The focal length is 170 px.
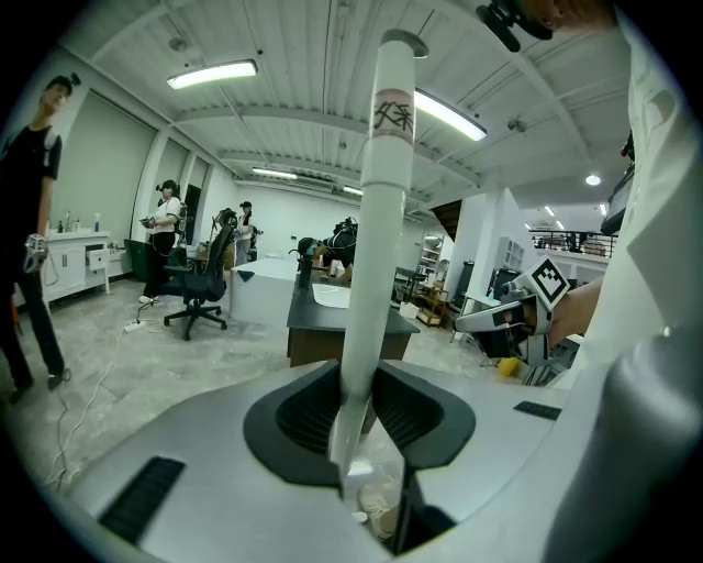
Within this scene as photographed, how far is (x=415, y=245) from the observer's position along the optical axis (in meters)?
4.994

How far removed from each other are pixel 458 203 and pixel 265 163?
443.4cm

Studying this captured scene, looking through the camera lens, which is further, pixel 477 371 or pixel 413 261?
pixel 413 261

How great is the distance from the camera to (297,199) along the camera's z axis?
455.9cm

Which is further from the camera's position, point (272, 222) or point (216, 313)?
point (272, 222)

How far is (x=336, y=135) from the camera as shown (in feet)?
7.385

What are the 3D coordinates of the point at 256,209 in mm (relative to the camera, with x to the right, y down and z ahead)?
(-2871, -2108, 4361)

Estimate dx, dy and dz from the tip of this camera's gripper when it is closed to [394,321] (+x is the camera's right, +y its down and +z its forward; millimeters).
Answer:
(157, 110, 515)

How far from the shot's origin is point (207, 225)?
3.205m

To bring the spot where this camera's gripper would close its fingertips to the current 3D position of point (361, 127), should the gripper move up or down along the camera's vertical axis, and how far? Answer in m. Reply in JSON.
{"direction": "up", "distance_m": 2.197}

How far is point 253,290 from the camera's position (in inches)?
63.19

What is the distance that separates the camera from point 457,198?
2.957 m

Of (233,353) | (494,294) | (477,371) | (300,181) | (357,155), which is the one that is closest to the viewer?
(233,353)

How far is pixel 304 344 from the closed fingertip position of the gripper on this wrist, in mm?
477

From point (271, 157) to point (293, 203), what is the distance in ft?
5.364

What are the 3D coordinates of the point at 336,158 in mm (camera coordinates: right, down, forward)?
(-331, -2546, 3040)

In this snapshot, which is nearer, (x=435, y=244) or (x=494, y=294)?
(x=494, y=294)

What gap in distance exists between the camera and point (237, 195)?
13.653ft

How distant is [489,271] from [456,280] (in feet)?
2.845

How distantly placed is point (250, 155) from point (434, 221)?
533.8 centimetres

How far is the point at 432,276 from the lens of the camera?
2982mm

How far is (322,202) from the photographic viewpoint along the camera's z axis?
4.711 metres

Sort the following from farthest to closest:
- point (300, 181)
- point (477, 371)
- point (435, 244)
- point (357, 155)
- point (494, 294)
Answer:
point (435, 244) > point (300, 181) > point (357, 155) > point (494, 294) > point (477, 371)

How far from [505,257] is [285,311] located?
4532 millimetres

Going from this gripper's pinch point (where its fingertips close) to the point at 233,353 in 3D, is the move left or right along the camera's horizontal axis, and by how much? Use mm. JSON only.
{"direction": "left", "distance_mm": 992}

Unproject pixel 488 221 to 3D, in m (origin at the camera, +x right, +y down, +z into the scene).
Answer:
(2.143, -0.920, 2.115)

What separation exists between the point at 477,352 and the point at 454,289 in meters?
1.392
